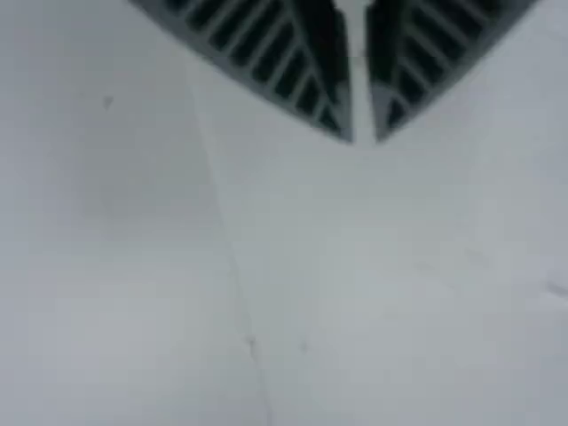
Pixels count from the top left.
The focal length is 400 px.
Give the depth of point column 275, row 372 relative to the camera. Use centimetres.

14.9

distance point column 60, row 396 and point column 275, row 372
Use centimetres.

8.3

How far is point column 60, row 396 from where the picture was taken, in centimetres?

15.4

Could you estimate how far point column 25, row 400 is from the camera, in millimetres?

154

